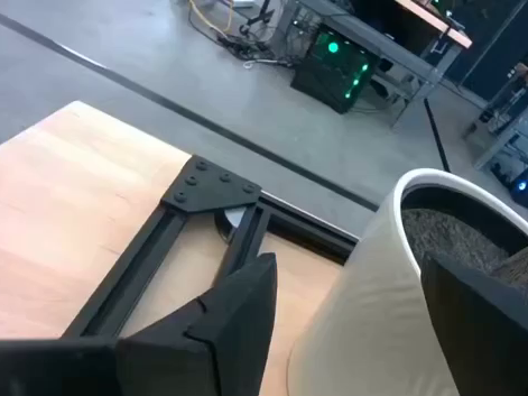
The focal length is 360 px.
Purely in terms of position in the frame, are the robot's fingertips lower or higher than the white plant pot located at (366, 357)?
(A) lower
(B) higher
(B) higher
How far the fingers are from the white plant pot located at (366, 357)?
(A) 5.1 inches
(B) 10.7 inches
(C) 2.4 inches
(C) 2.4 inches
